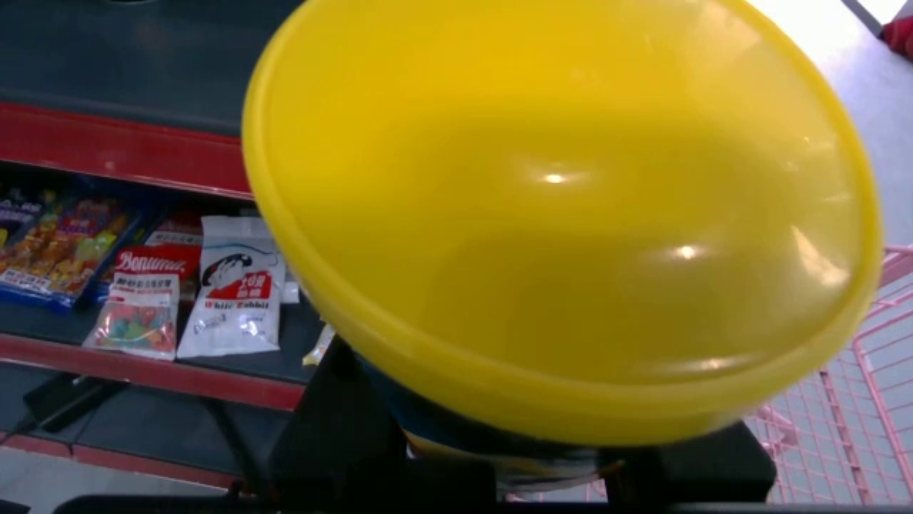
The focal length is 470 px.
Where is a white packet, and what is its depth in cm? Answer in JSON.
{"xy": [233, 326], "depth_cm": 64.8}
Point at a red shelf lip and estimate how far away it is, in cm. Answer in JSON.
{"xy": [93, 144], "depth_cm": 31.5}
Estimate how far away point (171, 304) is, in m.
0.657
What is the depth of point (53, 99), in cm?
31.4
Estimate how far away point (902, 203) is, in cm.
179.3
